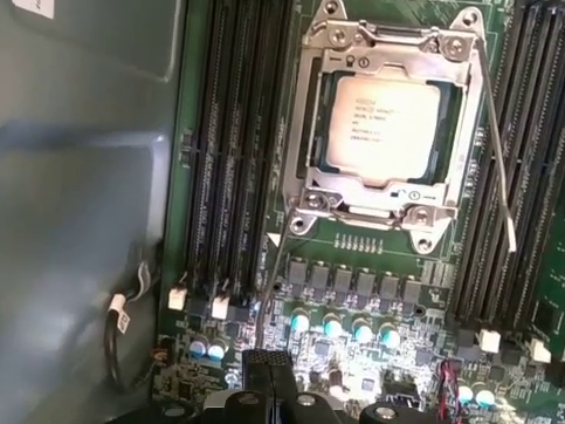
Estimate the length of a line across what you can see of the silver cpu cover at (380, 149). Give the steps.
Physical span ≈ 8.3 cm
Opposite edges: (369, 228), (398, 28)
Apparent span = √((398 − 369)² + (228 − 28)²) = 202 px
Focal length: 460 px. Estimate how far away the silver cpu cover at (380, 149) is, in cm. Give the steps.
Depth = focal length × physical span ÷ apparent span = 460 × 8.3 ÷ 202 = 18.9 cm
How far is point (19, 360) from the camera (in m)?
0.125
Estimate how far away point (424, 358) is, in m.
0.213
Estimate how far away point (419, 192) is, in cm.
19.4
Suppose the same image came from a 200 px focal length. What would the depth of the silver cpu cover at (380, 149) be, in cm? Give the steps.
Depth = focal length × physical span ÷ apparent span = 200 × 8.3 ÷ 202 = 8.2 cm
